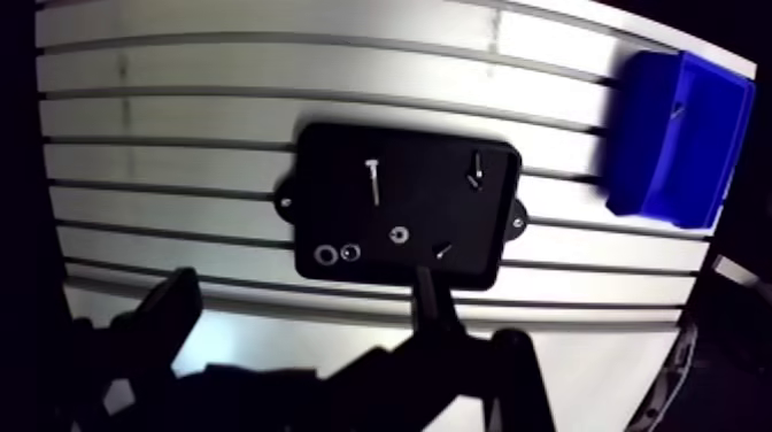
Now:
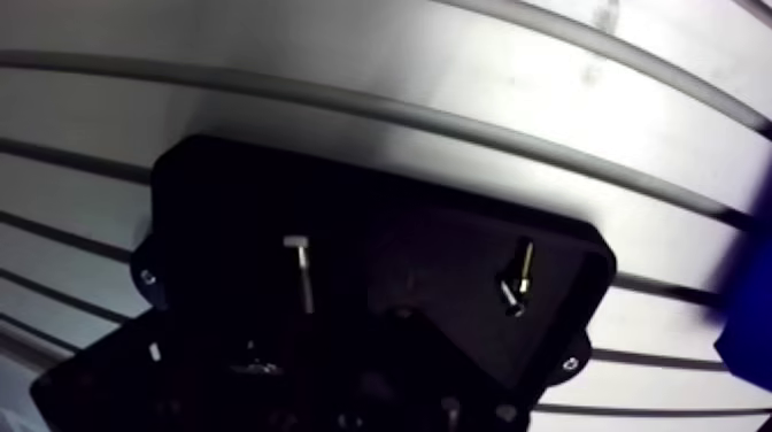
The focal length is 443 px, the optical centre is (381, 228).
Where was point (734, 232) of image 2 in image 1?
[598, 138]
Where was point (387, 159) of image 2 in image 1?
[406, 123]
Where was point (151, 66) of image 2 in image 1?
[286, 91]
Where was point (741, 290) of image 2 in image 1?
[615, 171]
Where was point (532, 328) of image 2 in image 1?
[491, 203]
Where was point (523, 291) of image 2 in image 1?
[478, 177]
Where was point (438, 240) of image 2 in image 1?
[434, 159]
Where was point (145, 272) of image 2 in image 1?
[285, 200]
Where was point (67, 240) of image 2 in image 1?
[223, 195]
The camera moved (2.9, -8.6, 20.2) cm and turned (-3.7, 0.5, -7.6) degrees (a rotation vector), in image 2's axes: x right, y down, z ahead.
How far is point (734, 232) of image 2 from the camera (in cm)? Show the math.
Match in image 1: (598, 138)
Lens distortion: too large to triangulate
Depth by eye ≈ 17.8 cm
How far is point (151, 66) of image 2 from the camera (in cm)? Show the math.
Match in image 1: (286, 91)
Lens distortion: too large to triangulate
Depth by eye ≈ 16.1 cm
